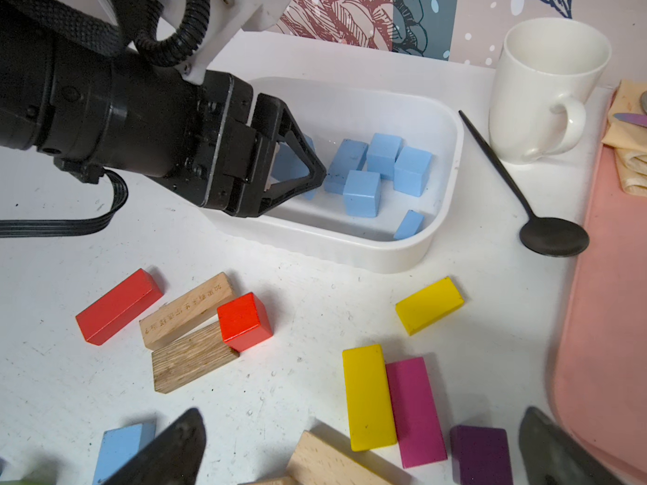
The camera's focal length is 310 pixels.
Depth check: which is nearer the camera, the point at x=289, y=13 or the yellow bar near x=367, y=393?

The yellow bar near x=367, y=393.

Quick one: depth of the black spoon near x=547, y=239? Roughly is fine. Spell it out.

Twenty-four centimetres.

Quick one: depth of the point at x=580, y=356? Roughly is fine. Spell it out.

Twenty-one centimetres.

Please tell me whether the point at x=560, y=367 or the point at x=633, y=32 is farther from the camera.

The point at x=633, y=32.

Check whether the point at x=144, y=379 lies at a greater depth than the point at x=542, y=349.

Yes.

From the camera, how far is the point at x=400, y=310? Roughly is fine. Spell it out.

Twenty-four centimetres.

